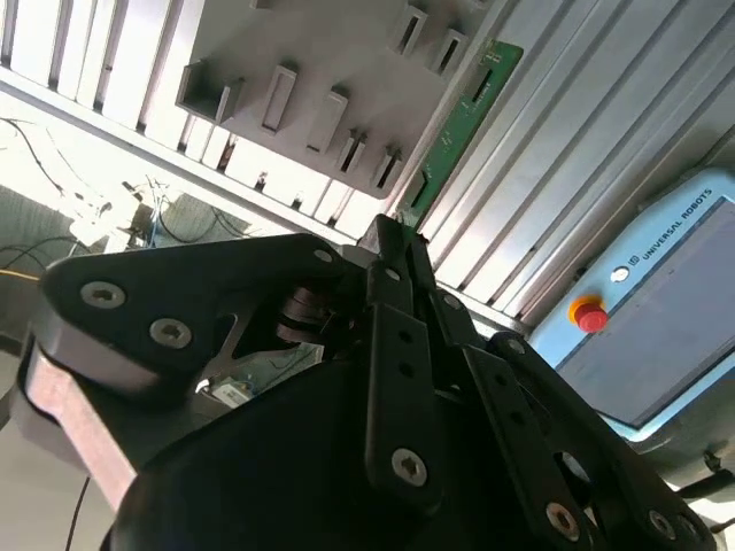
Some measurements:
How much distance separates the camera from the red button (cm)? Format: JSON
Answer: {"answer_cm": 44}
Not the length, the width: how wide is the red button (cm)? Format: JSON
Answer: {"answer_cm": 3}
